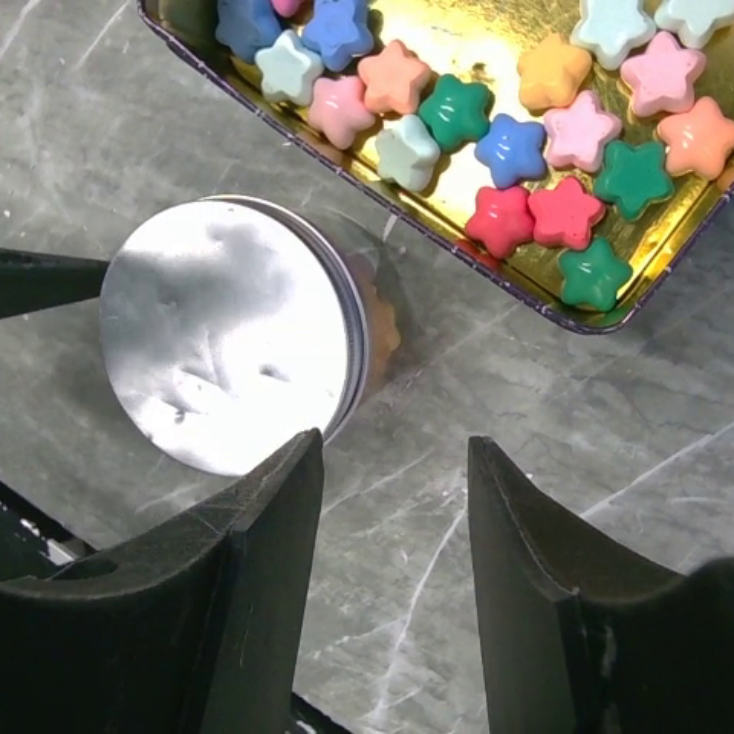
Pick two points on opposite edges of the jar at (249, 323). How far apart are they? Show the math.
Real span ~ 10.3 cm
Opposite edges: (109, 379), (391, 268)
Apparent span = sqrt((391 - 109)**2 + (379 - 268)**2) = 303 px
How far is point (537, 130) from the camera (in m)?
0.21
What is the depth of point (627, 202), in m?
0.20
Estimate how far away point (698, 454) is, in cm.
23.3
